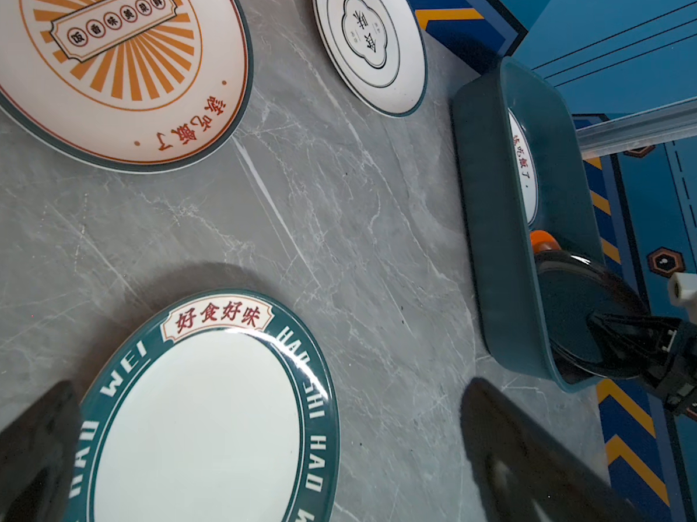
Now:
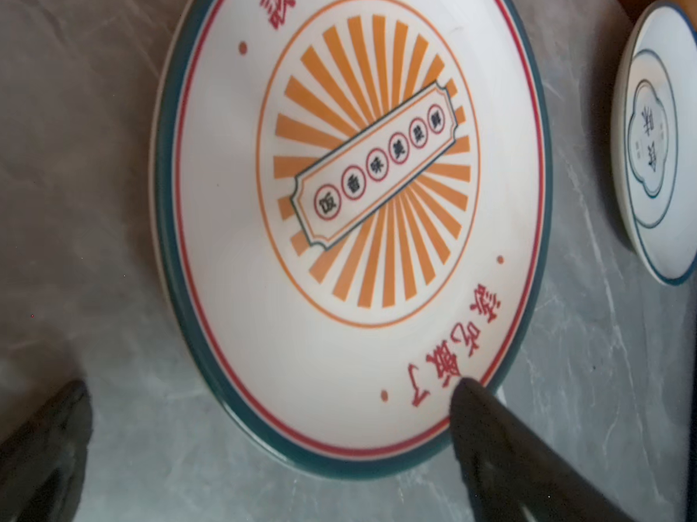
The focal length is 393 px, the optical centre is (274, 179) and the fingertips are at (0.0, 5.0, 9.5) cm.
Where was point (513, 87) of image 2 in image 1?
out of view
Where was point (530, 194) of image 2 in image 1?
[238, 47]
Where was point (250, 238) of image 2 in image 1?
[23, 49]
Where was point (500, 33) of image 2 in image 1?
out of view
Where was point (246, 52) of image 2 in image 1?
out of view
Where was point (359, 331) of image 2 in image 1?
[116, 110]
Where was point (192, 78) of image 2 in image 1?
out of view
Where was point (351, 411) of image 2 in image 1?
[112, 145]
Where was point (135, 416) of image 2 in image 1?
out of view
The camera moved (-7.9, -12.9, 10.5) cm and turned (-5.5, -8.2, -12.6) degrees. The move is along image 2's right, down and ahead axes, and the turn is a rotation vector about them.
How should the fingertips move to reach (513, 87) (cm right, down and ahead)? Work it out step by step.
Match in image 1: out of view, so can't triangulate
Depth ≈ 17.7 cm
Right of the camera ≈ 10.8 cm
Down from the camera ≈ -3.9 cm
Offset = (right, down, depth) - fingertips = (10.8, -3.9, 17.7) - (0.0, 5.0, 9.5) = (10.8, -8.9, 8.2) cm
Between the fingers? no
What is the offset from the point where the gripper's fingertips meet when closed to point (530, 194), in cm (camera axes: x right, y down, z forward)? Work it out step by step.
Match in image 1: (238, 47)
Lens distortion: small
Corrected for the turn = (238, 47) rotated by (5.5, 8.2, 12.6) degrees = (329, 5)
Disparity in x = 329 - 530 = -201 px
Pixels from centre = 329 - 274 = 55 px
Depth = (focal length * move right - pixels from centre * move ahead) / disparity = (393 * (-7.9) - 55 * 10.5) / (-201) = (-3104.7 - 577.5) / (-201) = -3682.2 / (-201) = 18.3 cm
Right of the camera = (x - centre x) * depth / focal length = (530 - 274) * 18.3 / 393 = 11.9 cm
Down from the camera = (y - centre y) * depth / focal length = (194 - 179) * 18.3 / 393 = 0.7 cm
Offset = (right, down, depth) - fingertips = (11.9, 0.7, 18.3) - (0.0, 5.0, 9.5) = (11.9, -4.3, 8.8) cm
Between the fingers? no
